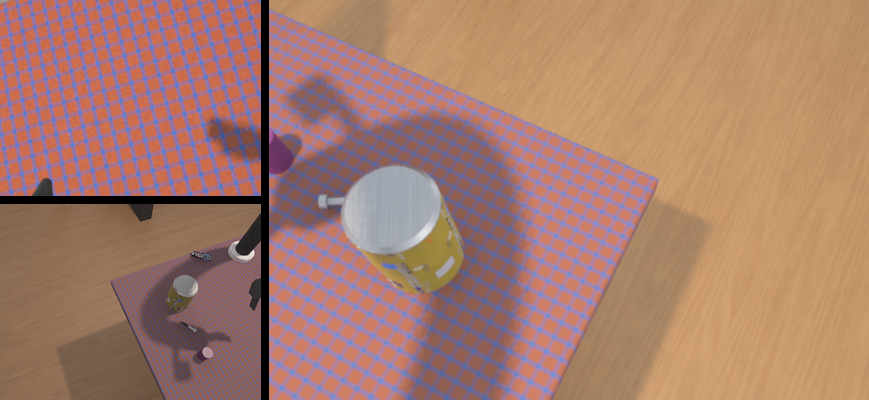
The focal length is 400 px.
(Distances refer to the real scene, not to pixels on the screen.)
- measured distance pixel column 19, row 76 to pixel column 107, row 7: 11 centimetres
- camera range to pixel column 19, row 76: 41 centimetres
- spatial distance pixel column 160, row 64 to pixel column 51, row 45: 11 centimetres
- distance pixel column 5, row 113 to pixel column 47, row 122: 5 centimetres
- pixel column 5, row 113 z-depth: 41 centimetres
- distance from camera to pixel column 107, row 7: 39 centimetres
